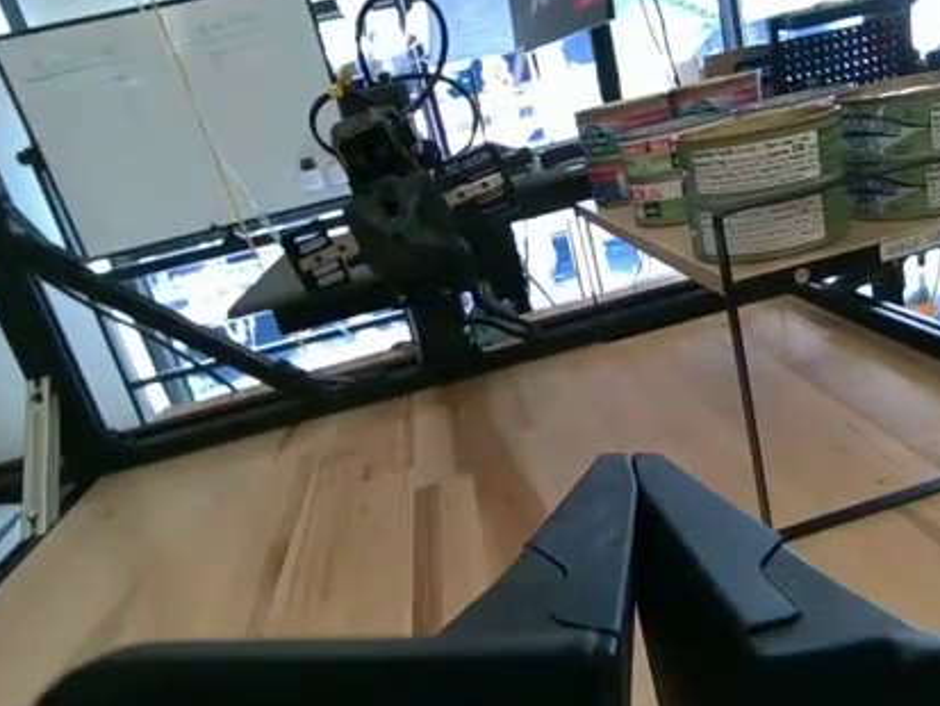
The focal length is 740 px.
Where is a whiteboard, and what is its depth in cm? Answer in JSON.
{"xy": [149, 185], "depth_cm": 301.4}
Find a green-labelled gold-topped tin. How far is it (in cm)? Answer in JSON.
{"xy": [749, 158], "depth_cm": 35.7}
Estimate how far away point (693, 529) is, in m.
0.079
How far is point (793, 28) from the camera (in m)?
2.139
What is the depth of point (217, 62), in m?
2.950
